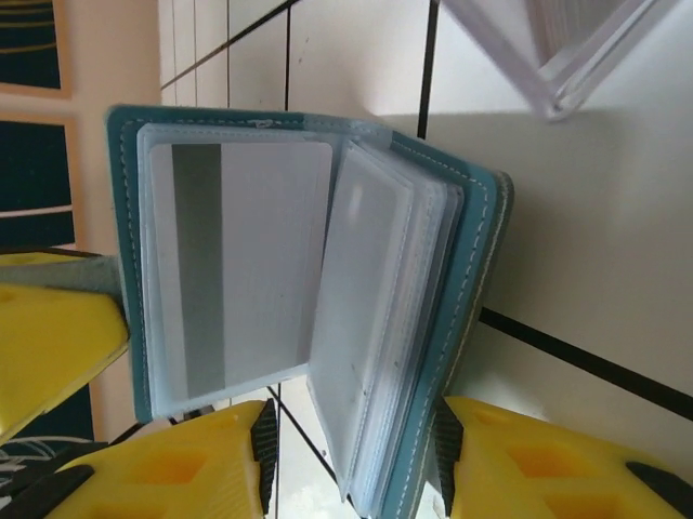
Taking rightward in the camera view as positive, is the sideways position of the dark strip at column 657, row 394 minus that of the gripper positive or negative?
positive
Suppose the dark strip stays put and the wallet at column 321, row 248 gets nudged away from it. Seen from the camera, does the wallet slide left or right?
left
If a gradient fades the image to black at its bottom edge, which of the wallet or the dark strip would be dimmed more?
the dark strip
If a depth map placed the dark strip at the distance where the wallet really is, would the mapped distance for the dark strip be too high or too low?
too high
If a waterline drawn on the image rose steadily from its bottom edge, which of the dark strip or the wallet would it reach last?
the wallet
